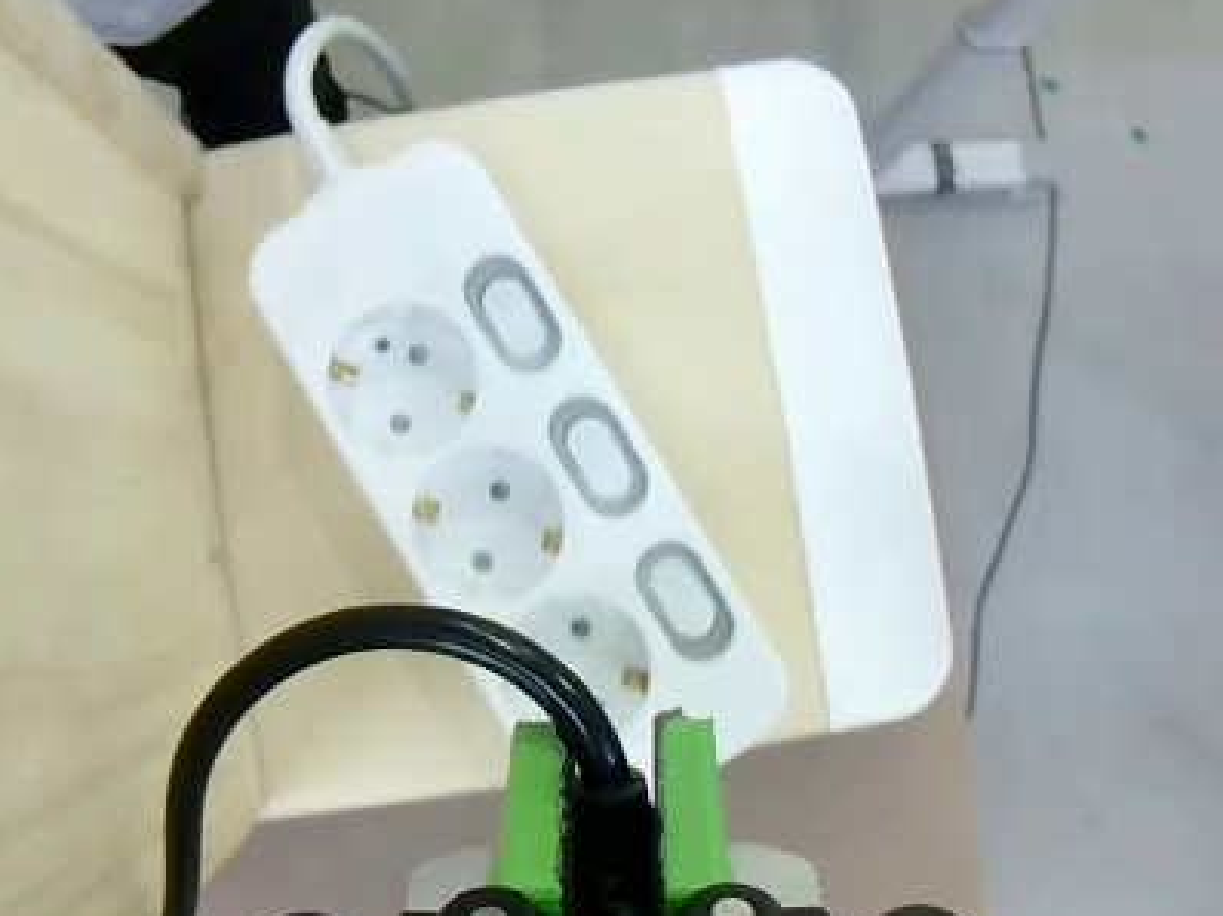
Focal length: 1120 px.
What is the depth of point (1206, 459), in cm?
134.0
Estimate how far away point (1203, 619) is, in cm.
133.1
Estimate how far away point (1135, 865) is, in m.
1.315
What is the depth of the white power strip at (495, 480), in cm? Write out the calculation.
Actual size ≈ 6.8 cm
Edge pixels: (395, 541), (624, 404)
Size in pixels = √((624 − 395)² + (541 − 404)²) = 267 px
Distance = focal length × actual size ÷ size in pixels = 1120 × 6.8 ÷ 267 = 28.5 cm
